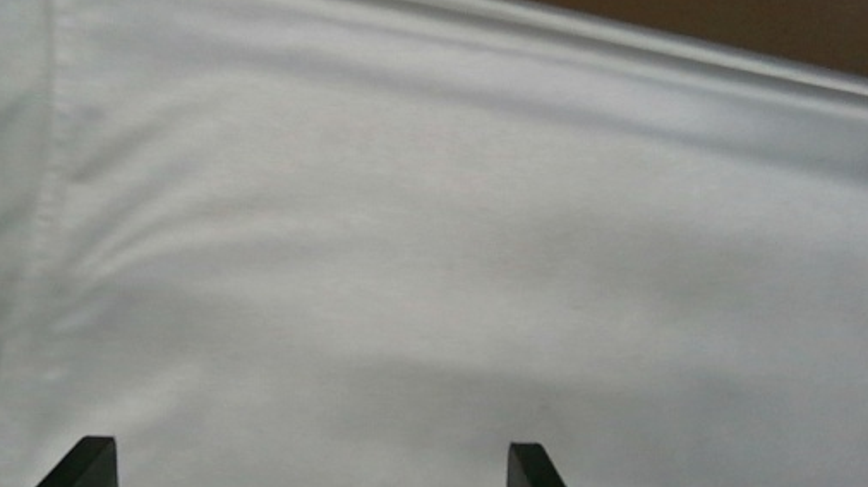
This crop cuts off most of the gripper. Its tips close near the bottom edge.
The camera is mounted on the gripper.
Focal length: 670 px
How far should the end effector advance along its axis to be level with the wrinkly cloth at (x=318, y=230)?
0.134m ahead.
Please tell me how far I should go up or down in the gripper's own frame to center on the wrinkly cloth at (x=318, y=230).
It's 0.047m up.
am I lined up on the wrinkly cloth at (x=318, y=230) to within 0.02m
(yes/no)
no
